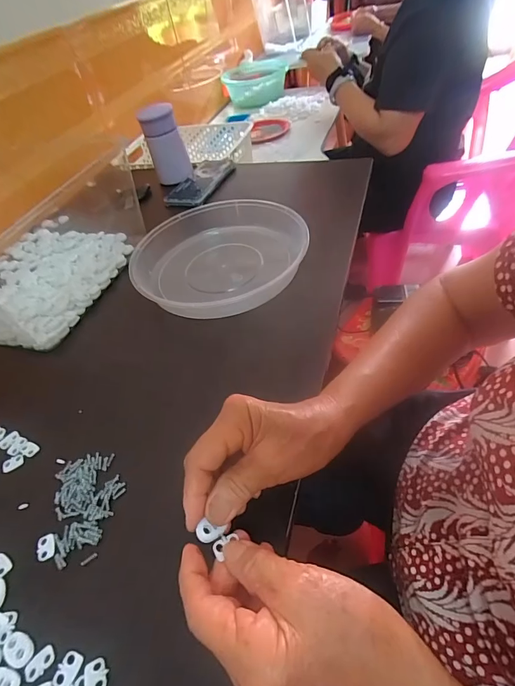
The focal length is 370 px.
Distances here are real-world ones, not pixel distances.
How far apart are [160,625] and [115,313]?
341 mm

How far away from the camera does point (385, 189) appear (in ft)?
3.151

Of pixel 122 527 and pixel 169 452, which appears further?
pixel 169 452

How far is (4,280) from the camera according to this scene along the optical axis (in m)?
0.592

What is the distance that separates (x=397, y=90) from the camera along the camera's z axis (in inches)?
36.69

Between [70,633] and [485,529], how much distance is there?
0.981 feet

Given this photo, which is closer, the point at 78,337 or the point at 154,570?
the point at 154,570

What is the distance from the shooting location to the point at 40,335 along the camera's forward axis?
0.464 metres

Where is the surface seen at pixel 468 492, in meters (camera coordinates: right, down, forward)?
(0.165, 0.118, 0.290)

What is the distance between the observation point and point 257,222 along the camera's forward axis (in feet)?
1.857

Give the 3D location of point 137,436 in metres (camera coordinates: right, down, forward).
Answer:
(-0.116, 0.090, 0.357)

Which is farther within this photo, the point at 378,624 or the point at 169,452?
the point at 169,452

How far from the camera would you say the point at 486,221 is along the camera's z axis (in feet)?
3.508

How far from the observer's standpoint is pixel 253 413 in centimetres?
23.8

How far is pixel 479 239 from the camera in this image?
1107 mm

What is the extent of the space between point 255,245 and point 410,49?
69.4cm

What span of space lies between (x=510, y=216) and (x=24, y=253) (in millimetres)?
1222

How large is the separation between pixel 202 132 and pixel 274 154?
0.672 feet

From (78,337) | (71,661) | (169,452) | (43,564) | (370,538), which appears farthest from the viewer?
(370,538)

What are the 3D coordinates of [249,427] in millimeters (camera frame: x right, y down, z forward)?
(-5, 54, 235)

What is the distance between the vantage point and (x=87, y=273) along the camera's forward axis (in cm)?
53.6

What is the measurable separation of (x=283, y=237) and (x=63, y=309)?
0.313m

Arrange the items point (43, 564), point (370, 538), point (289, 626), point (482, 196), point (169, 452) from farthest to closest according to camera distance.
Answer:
point (482, 196)
point (370, 538)
point (169, 452)
point (43, 564)
point (289, 626)
